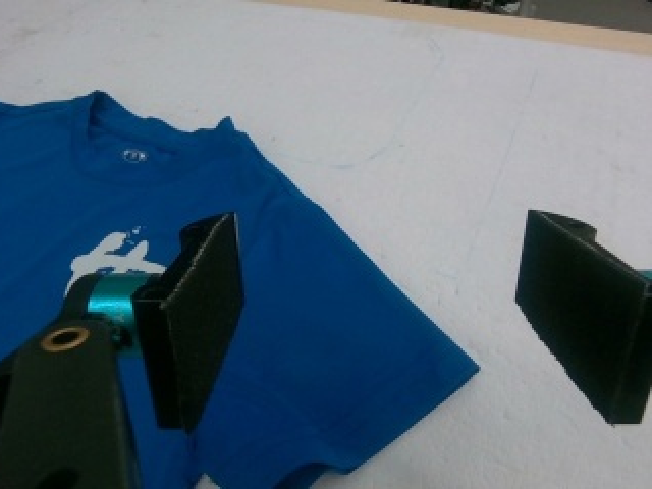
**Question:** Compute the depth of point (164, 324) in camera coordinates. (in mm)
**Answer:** 72

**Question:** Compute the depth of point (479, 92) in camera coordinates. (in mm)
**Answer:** 313

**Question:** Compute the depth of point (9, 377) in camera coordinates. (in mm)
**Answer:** 67

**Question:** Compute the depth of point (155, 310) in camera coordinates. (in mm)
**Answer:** 72

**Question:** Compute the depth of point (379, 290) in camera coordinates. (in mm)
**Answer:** 210

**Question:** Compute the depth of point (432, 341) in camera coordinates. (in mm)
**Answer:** 190

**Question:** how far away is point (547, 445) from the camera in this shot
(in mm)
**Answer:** 164

